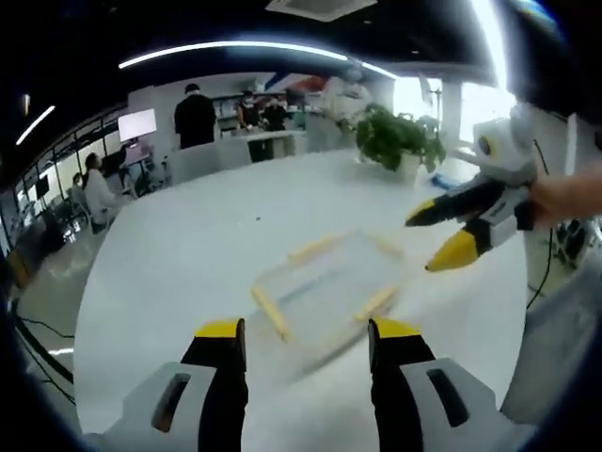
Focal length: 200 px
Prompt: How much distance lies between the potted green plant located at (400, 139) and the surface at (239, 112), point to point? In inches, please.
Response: 112.1 inches

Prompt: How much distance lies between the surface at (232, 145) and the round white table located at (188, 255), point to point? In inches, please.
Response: 28.4 inches

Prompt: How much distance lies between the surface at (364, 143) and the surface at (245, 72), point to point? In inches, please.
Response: 151.9 inches

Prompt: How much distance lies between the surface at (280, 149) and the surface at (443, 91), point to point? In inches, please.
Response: 150.9 inches

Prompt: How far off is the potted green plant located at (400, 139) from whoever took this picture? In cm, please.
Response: 58.9 centimeters

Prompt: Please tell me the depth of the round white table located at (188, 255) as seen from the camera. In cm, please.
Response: 35.2 centimeters

